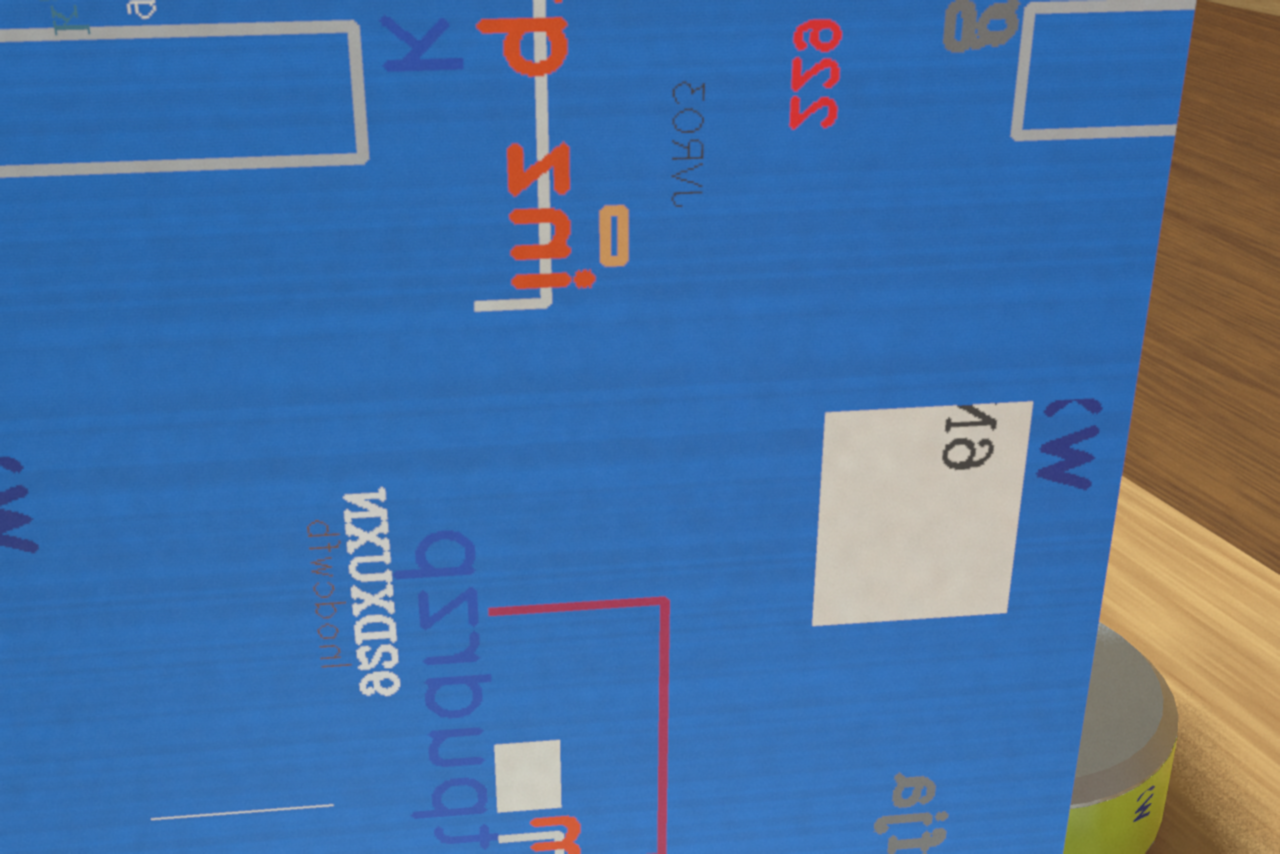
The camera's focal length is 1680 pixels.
Determine whether the spot at pixel x=1027, y=743 is positioned at a distance of less than 0.15 m from the camera.
Nope.

Determine whether the spot at pixel x=1212, y=543 is positioned at a distance of less than 0.2 m from the camera.
Nope.

Determine whether the spot at pixel x=679, y=453 is positioned at a distance of less than 0.38 m from the camera.
Yep.

Determine whether the spot at pixel x=1012, y=311 is positioned at a distance of less than 0.1 m from the camera.
Nope.

Determine whether the spot at pixel x=357, y=836 is positioned at a distance of less than 0.13 m from the camera.
Nope.

Determine whether the spot at pixel x=229, y=604 is positioned at a distance of less than 0.1 m from the camera.
Nope.

Give an estimate of the distance between the spot at pixel x=462, y=559 and the spot at pixel x=229, y=604. (in metres)
0.036

Less than 0.1 m from the camera: is that where the spot at pixel x=462, y=559 is?
Nope.

